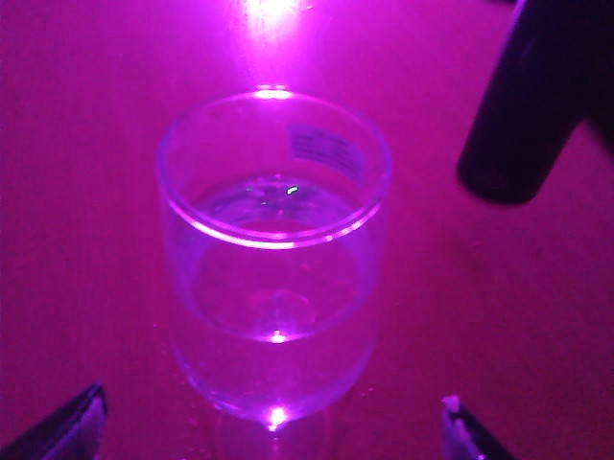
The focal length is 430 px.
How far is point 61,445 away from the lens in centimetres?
8.0

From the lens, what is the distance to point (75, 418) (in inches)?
3.33
